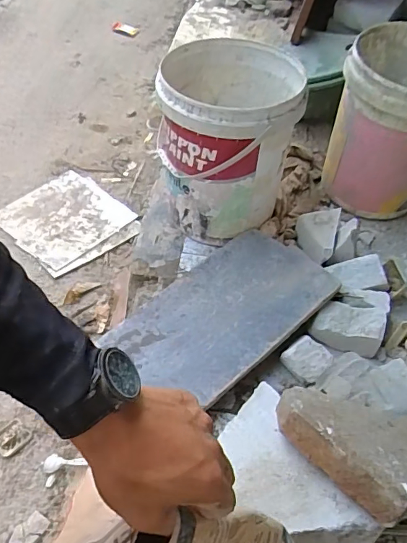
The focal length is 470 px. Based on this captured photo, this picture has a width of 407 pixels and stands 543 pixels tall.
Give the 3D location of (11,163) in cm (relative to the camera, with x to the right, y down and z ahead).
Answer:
(-63.5, -35.2, 159.7)

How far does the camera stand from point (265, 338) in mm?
939

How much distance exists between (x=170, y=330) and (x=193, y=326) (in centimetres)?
5.1

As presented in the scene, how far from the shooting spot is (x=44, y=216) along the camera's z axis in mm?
1381

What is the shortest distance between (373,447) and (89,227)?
98.4 cm

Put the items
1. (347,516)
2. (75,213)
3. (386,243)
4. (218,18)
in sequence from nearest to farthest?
(347,516)
(386,243)
(75,213)
(218,18)

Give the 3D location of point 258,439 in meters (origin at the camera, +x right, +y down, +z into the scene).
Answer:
(0.094, 0.287, 0.780)

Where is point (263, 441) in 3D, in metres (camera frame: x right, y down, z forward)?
(0.102, 0.289, 0.777)

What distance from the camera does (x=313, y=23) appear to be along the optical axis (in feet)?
6.768

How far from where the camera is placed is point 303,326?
0.980 meters

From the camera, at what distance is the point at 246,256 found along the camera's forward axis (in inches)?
43.70

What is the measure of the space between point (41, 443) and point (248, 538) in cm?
64.1

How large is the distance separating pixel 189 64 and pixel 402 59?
58.5cm

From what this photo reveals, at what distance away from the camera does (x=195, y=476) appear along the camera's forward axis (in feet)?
1.011

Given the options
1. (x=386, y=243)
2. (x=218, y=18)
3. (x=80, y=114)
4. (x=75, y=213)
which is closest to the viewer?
(x=386, y=243)

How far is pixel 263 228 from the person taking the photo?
3.929ft

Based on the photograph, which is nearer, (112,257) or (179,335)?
(179,335)

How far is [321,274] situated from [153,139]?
2.977 ft

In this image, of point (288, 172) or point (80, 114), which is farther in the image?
point (80, 114)

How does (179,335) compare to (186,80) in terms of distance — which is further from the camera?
(186,80)

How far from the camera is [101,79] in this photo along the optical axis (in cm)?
192.3

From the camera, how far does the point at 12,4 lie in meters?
2.298

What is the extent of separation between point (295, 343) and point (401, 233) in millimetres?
556
